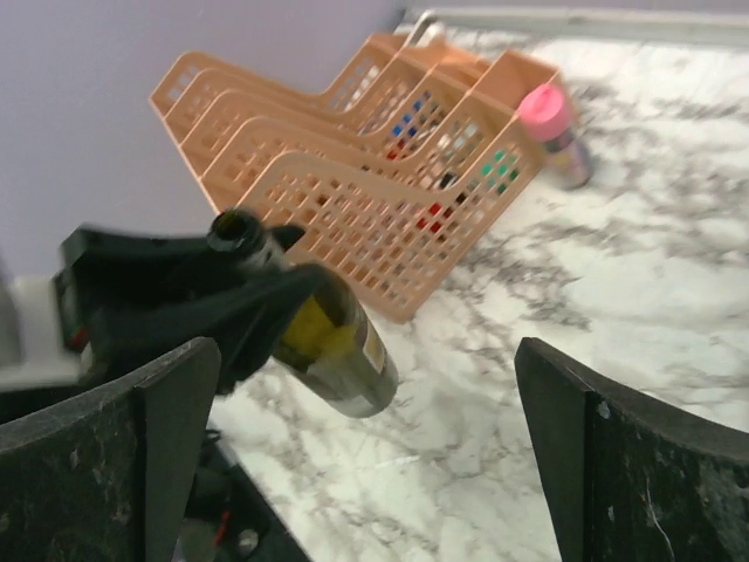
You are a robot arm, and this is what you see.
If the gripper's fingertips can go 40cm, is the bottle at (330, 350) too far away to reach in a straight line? No.
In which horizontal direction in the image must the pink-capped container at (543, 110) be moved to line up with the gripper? Left.
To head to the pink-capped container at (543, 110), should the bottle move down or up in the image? Up.
